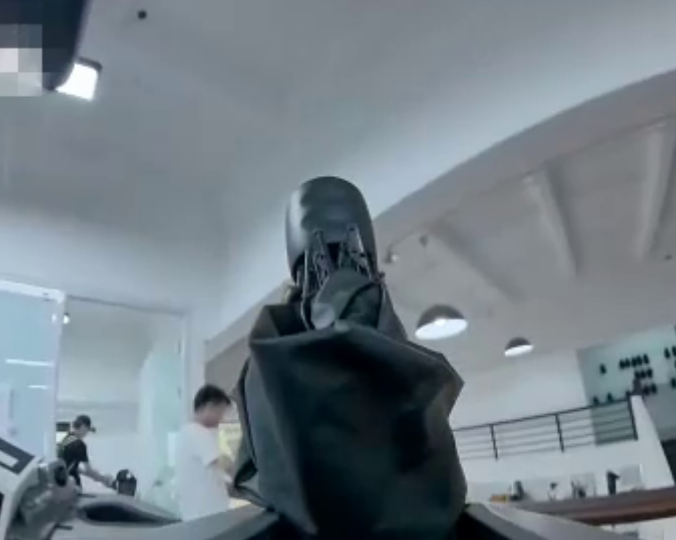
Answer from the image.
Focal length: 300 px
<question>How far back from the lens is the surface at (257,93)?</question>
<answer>The surface at (257,93) sits about 224.3cm away.</answer>
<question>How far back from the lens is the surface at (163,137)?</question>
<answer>The surface at (163,137) sits about 240.4cm away.</answer>
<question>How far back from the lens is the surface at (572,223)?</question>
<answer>The surface at (572,223) sits about 378.5cm away.</answer>
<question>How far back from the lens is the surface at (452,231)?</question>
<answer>The surface at (452,231) sits about 391.5cm away.</answer>
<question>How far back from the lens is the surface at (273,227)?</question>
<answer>The surface at (273,227) sits about 206.8cm away.</answer>
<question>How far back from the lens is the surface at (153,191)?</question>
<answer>The surface at (153,191) sits about 264.1cm away.</answer>
